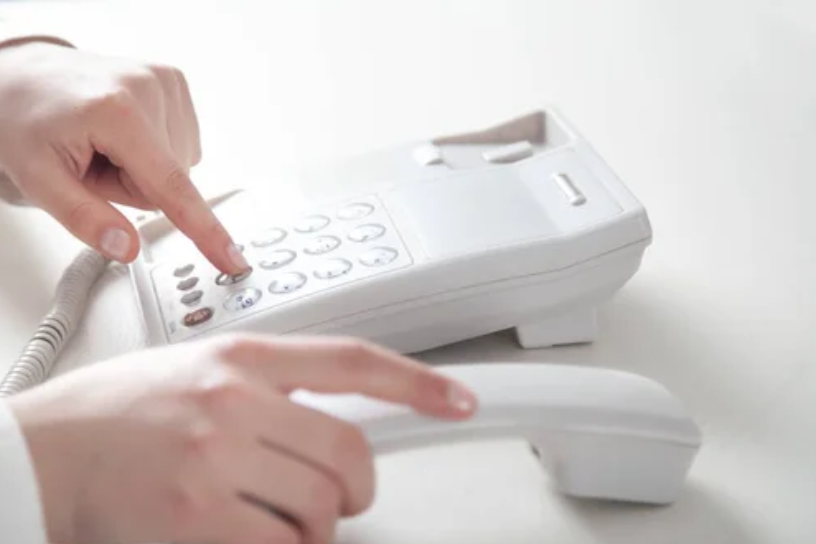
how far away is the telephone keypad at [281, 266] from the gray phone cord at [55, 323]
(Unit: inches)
Straight line: 4.0 inches.
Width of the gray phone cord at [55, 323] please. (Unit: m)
I'd say 0.014 meters.
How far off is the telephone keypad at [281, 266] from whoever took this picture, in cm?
Maybe 67.6 centimeters.
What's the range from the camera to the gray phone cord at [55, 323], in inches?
Approximately 27.6 inches.
